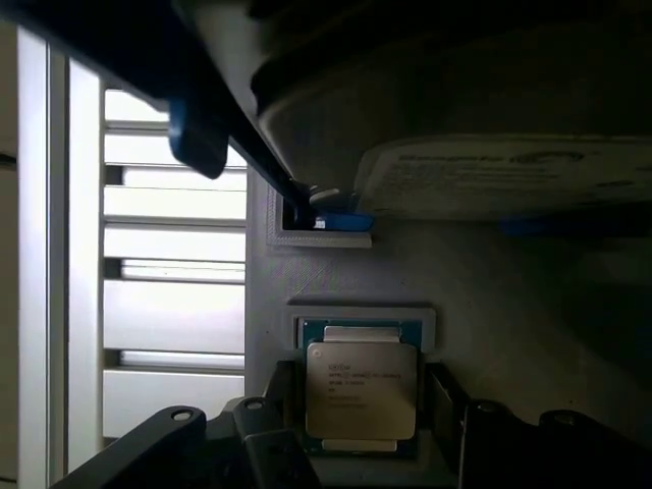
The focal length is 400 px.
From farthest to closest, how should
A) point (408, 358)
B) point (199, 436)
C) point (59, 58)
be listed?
point (59, 58) → point (408, 358) → point (199, 436)

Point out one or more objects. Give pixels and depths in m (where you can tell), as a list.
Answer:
- blue bracket (341, 222): 0.148 m
- large grey hard drive (489, 112)
- cpu (362, 391): 0.144 m

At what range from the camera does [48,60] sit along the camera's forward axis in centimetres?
16.5

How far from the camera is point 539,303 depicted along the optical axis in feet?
0.524

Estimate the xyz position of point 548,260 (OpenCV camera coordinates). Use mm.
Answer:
(89, 4, 159)

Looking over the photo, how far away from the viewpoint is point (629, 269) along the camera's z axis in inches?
6.22

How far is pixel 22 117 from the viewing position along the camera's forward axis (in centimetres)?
16.6

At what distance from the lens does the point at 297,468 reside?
71 mm

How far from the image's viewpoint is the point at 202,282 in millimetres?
169

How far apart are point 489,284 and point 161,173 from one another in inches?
5.62

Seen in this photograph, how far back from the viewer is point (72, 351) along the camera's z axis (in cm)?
17.2

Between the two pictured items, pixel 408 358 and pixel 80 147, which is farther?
pixel 80 147

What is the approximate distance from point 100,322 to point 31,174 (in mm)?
68

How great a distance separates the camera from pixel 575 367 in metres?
0.161

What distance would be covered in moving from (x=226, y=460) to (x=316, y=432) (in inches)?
2.28

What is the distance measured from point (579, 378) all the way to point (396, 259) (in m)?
0.089

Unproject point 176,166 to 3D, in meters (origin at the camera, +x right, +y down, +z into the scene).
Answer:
(-0.063, -0.035, 0.168)

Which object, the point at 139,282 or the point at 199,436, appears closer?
the point at 199,436
